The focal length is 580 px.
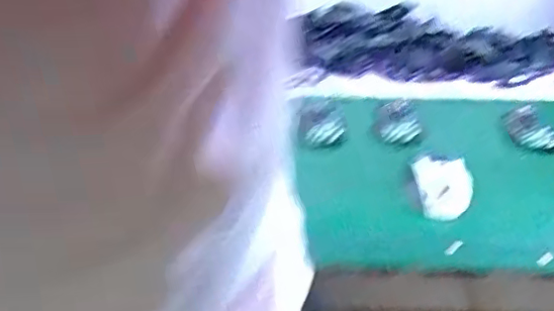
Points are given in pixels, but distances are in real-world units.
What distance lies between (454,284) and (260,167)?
35.0 cm

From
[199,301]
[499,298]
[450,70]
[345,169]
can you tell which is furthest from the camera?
[450,70]

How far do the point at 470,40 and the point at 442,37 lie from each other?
2.07 inches

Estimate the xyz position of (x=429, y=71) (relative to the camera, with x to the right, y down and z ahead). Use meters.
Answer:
(0.270, -0.150, 1.032)

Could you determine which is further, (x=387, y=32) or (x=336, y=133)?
(x=387, y=32)

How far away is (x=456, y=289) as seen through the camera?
0.55m

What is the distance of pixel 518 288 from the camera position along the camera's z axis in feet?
1.80

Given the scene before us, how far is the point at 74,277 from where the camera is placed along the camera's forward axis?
0.27m

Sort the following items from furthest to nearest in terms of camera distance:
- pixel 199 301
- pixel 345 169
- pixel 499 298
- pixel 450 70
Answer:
1. pixel 450 70
2. pixel 345 169
3. pixel 499 298
4. pixel 199 301

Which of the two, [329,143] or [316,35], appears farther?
[316,35]

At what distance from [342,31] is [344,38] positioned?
0.02 m

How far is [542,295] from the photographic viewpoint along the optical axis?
0.55 meters

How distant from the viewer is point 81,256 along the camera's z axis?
0.26 metres

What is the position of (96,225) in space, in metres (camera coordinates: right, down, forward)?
(-0.079, 0.031, 0.254)

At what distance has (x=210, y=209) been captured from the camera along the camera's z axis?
25.1 cm

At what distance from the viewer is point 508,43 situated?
3.553 feet

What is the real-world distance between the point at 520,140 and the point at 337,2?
1.470 feet

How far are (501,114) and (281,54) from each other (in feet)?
1.25

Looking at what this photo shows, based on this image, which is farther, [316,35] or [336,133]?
[316,35]

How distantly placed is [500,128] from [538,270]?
314mm

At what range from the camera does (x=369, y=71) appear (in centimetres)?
102.2

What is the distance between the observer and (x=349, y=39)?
1.09 meters

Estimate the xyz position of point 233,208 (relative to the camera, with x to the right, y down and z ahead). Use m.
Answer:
(-0.020, 0.024, 0.259)
